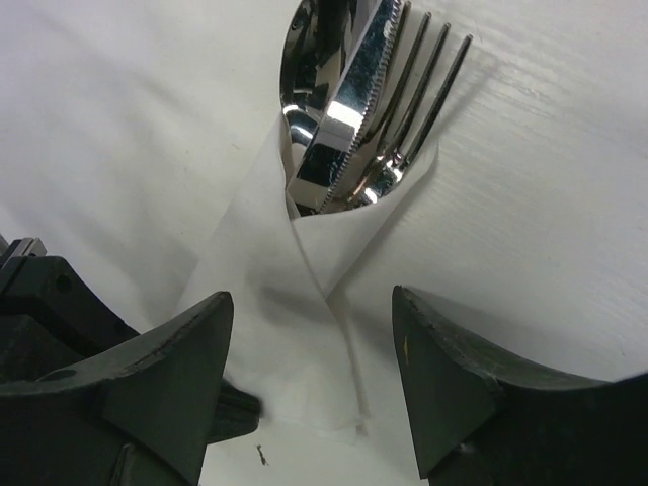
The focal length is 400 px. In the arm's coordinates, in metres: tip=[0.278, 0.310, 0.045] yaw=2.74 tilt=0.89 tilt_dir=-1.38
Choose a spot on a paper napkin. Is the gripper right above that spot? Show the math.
Paper napkin: pixel (294, 294)
Where the gripper would land: (334, 288)
Error right in the image ≈ -0.021 m
Error up in the image ≈ -0.005 m
Image right, in the arm's axes = (cos(yaw), sin(yaw)) = (cos(2.74), sin(2.74)) = (-0.920, 0.391)
Image up, in the arm's axes = (-sin(yaw), cos(yaw)) = (-0.391, -0.920)
Move = error right × image right + error up × image up = -0.021 × (-0.920, 0.391) + (-0.005) × (-0.391, -0.920) = (0.021, -0.004) m
Target = tip + move = (0.278, 0.310) + (0.021, -0.004) = (0.299, 0.306) m
Distance to move = √(0.021² + (-0.004)²) = 0.021 m
Lined up (within 0.02 m)? 0.021 ≥ 0.02, so no
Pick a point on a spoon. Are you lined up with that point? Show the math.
Spoon: pixel (309, 51)
Where the gripper would land: (334, 288)
Error right in the image ≈ -0.001 m
Error up in the image ≈ 0.087 m
Image right, in the arm's axes = (cos(yaw), sin(yaw)) = (cos(2.74), sin(2.74)) = (-0.920, 0.391)
Image up, in the arm's axes = (-sin(yaw), cos(yaw)) = (-0.391, -0.920)
Move = error right × image right + error up × image up = -0.001 × (-0.920, 0.391) + 0.087 × (-0.391, -0.920) = (-0.033, -0.080) m
Target = tip + move = (0.278, 0.310) + (-0.033, -0.080) = (0.245, 0.230) m
Distance to move = √((-0.033)² + (-0.080)²) = 0.087 m
Lined up (within 0.02 m)? 0.087 ≥ 0.02, so no
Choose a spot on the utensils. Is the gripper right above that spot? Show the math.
Utensils: pixel (354, 111)
Where the gripper would land: (334, 288)
Error right in the image ≈ 0.018 m
Error up in the image ≈ 0.064 m
Image right, in the arm's axes = (cos(yaw), sin(yaw)) = (cos(2.74), sin(2.74)) = (-0.920, 0.391)
Image up, in the arm's axes = (-sin(yaw), cos(yaw)) = (-0.391, -0.920)
Move = error right × image right + error up × image up = 0.018 × (-0.920, 0.391) + 0.064 × (-0.391, -0.920) = (-0.042, -0.052) m
Target = tip + move = (0.278, 0.310) + (-0.042, -0.052) = (0.236, 0.258) m
Distance to move = √((-0.042)² + (-0.052)²) = 0.067 m
Lined up (within 0.02 m)? 0.067 ≥ 0.02, so no
